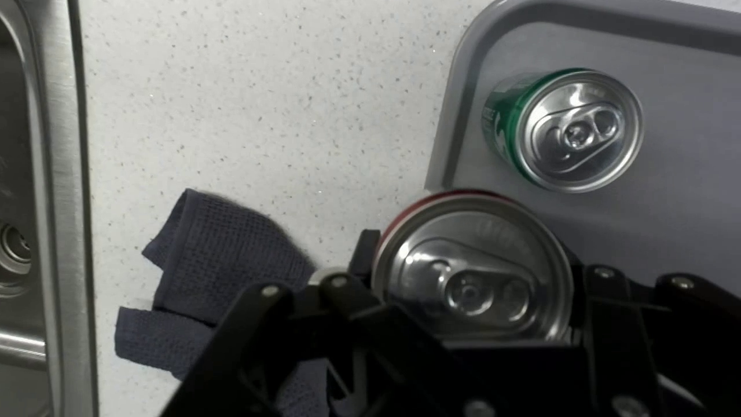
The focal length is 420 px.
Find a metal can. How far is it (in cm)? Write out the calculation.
Position in the image: (562, 116)
Opposite edges: (557, 72), (570, 192)
Size in pixels = √((570 - 557)² + (192 - 72)²) = 121 px
Physical size ≈ 5.5 cm
Distance from the camera = focal length · physical size / size in pixels = 420 · 5.5 / 121 = 19.1 cm
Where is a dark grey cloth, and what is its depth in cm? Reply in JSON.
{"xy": [220, 249], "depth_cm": 30.8}
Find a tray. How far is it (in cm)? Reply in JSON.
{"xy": [655, 226], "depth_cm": 30.0}
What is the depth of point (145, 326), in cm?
31.7
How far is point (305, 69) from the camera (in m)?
0.29
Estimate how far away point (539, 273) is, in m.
0.13
